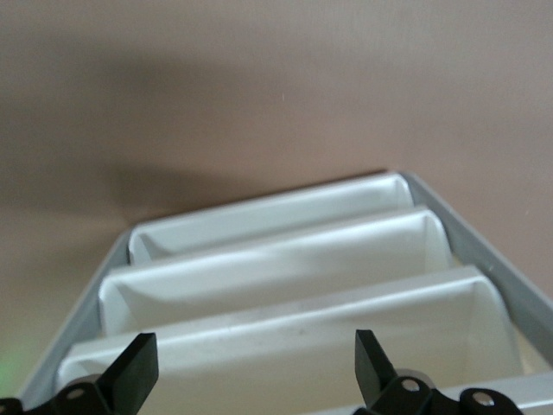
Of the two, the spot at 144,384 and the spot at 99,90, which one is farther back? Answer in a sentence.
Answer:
Seen from the camera, of the spot at 144,384 and the spot at 99,90 the further one is the spot at 99,90.
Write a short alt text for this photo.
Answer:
White open bins lined up inside a grey frame, seen past two black gripper fingers against a brownish surface.
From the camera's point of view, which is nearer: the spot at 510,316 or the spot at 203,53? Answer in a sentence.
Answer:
Between the spot at 510,316 and the spot at 203,53, the one that comes first in depth is the spot at 510,316.
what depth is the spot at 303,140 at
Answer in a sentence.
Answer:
The distance between the camera and the spot at 303,140 comes out to 11.7 inches.
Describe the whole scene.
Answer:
Several white, open containers with rounded corners sit in a row, one behind another, within a grey frame. Two black gripper fingers reach in from the bottom of the view. Behind everything is a plain brownish-beige surface with soft shadows.
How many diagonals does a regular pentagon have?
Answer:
A regular pentagon has five diagonals.
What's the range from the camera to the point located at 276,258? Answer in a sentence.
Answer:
By my estimate, the point located at 276,258 is 10.0 inches from the camera.
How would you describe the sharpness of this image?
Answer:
The image is rather soft and slightly blurry, with little fine detail visible.
